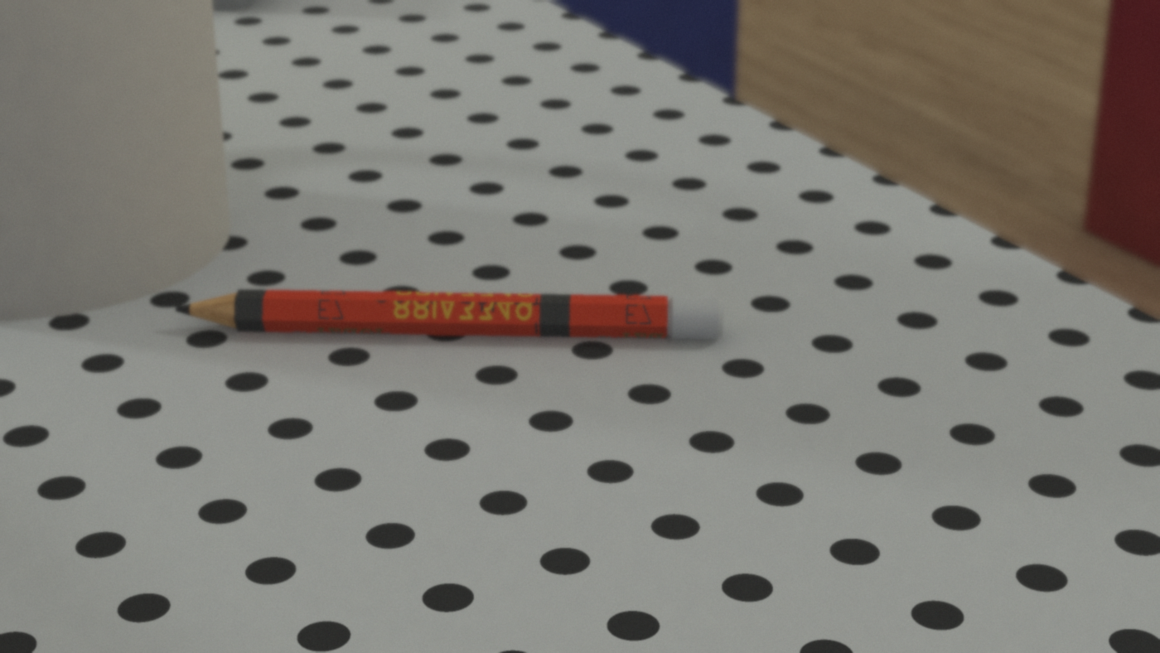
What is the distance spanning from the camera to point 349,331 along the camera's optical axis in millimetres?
406

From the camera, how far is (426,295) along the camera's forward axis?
406 mm

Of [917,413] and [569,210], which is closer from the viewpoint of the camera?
[917,413]

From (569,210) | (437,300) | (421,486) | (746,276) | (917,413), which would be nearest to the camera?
(421,486)

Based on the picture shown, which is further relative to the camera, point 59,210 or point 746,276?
point 746,276

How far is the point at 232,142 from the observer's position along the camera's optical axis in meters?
0.505

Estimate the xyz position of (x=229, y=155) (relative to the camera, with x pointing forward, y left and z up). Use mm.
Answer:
(497, 86, 42)

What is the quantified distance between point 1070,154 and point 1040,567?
238.7 cm

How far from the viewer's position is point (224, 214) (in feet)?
1.464

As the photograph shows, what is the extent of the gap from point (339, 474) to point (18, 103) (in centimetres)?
10.3

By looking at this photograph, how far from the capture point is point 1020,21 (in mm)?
3146

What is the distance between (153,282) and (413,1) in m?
0.212

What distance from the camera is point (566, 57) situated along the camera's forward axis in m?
0.565

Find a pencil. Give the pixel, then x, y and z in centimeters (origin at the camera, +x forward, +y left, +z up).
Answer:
(464,313), at (40.3, 2.3, 0.3)

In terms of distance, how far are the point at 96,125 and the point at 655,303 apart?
0.116 metres

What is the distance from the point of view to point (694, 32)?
215.1cm

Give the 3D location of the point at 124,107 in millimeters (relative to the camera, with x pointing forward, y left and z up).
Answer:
(406, 91, 44)

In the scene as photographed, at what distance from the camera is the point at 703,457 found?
1.193 feet
